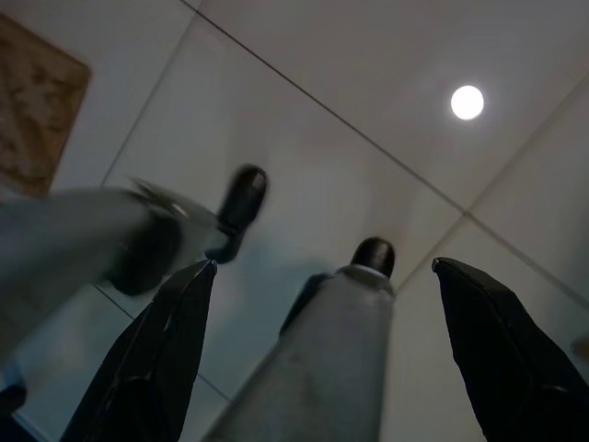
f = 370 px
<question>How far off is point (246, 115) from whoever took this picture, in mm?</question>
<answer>613 mm</answer>
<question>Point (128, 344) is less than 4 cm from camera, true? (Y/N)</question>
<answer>N</answer>
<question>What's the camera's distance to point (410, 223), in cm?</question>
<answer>57.8 cm</answer>
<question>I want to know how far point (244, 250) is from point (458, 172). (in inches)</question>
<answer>14.3 in</answer>
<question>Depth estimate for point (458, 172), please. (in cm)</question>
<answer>55.4 cm</answer>
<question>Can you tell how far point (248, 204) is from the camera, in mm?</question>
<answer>608 mm</answer>
